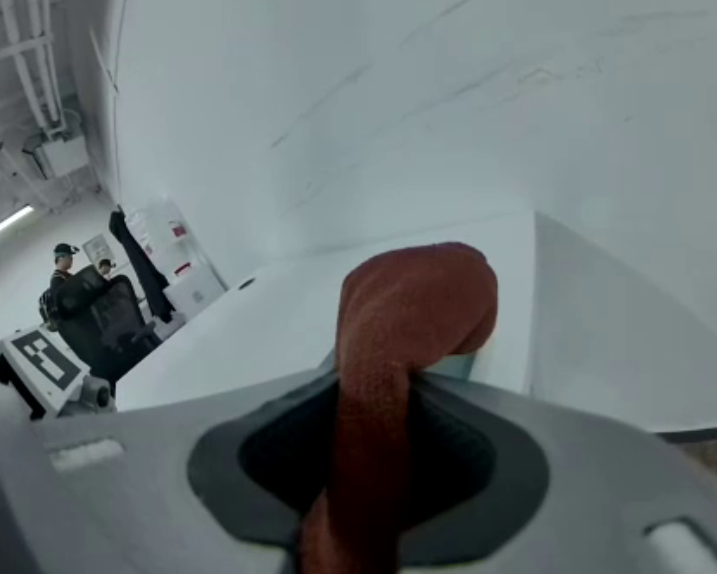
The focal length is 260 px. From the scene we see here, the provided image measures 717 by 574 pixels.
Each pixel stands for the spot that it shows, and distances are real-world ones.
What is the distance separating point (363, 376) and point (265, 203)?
0.76m

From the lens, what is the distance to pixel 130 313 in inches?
47.02

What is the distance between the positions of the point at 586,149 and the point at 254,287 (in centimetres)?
81.9

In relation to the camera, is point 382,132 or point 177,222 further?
point 177,222

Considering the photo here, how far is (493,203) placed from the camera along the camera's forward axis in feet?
1.25

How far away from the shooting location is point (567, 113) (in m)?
0.24

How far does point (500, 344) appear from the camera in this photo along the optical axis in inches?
8.06

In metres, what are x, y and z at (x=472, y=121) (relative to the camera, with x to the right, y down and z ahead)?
(0.171, -0.240, 0.319)

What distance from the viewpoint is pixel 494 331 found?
219 millimetres

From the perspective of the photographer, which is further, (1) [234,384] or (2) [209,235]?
(2) [209,235]

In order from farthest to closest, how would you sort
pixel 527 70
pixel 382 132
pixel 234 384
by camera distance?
pixel 382 132 → pixel 234 384 → pixel 527 70

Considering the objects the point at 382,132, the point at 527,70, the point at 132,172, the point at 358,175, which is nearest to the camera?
the point at 527,70

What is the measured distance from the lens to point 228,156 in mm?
715

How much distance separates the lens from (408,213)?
48.5 centimetres

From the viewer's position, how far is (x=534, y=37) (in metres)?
0.20

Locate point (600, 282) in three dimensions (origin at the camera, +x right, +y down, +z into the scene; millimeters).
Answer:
(405, 8, 347)

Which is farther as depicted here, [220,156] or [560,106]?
[220,156]

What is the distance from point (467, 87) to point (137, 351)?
5.816 feet

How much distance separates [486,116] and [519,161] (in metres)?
0.08

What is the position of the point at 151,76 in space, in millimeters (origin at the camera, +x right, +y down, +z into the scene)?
(-918, -864, 726)

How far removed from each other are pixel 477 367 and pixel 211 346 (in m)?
0.54

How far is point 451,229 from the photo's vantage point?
1.437ft

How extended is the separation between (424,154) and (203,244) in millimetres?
1369
